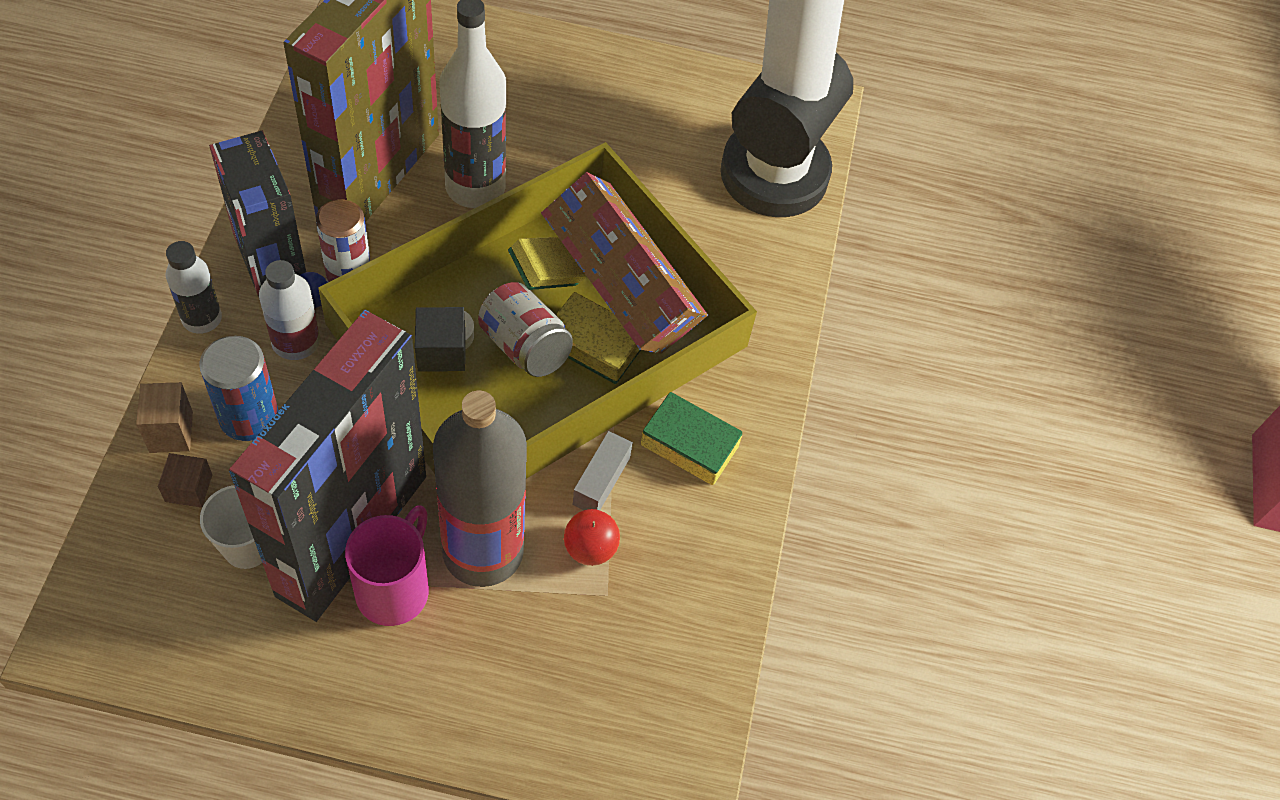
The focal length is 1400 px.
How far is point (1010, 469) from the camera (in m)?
2.71
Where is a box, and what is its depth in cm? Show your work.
Position in the image: (623, 264)
Edge pixels: (567, 189), (678, 338)
Size in the image = √((678 - 567)² + (338 - 189)²) = 186 px
Physical size ≈ 21.3 cm
Depth = focal length · physical size / size in the image = 1400 · 21.3 / 186 = 160.3 cm
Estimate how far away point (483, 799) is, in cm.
140.2
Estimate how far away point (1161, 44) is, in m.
3.34
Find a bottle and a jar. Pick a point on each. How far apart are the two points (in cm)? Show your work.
Bottle: pixel (473, 114), depth ≈ 160.8 cm
Jar: pixel (525, 329), depth ≈ 155.5 cm
Offset across the image ≈ 25.7 cm
Depth offset = 160.8 - 155.5 = 5.3 cm
Distance = √(offset across the image² + depth offset²) = √(25.7² + 5.3²) = 26.2 cm
